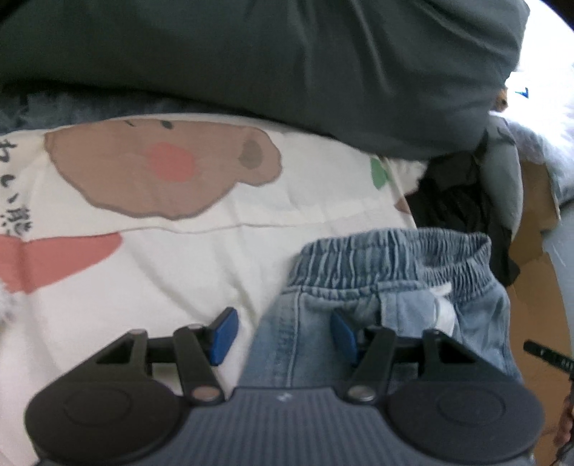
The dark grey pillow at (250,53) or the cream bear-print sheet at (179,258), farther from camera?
The dark grey pillow
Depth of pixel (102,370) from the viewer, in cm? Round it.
6 cm
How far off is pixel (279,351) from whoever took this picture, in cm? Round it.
13 cm
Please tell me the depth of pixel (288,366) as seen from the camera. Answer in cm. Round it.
13 cm
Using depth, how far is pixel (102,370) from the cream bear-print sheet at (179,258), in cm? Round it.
9 cm
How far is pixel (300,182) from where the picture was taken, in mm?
239 mm
